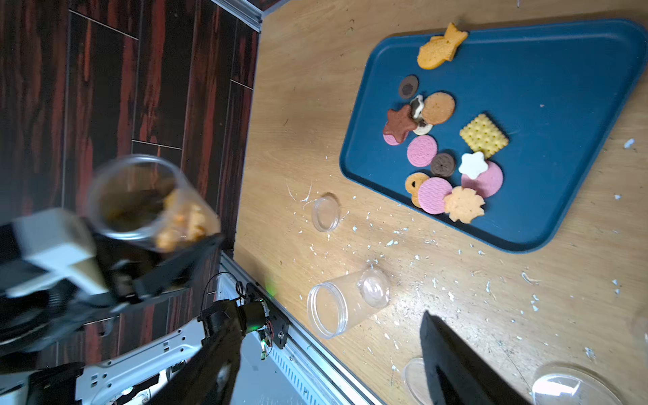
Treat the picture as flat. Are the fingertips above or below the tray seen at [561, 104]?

Below

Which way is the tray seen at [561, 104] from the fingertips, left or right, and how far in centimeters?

Right: 23.5 cm

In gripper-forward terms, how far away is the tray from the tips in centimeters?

18.6 cm

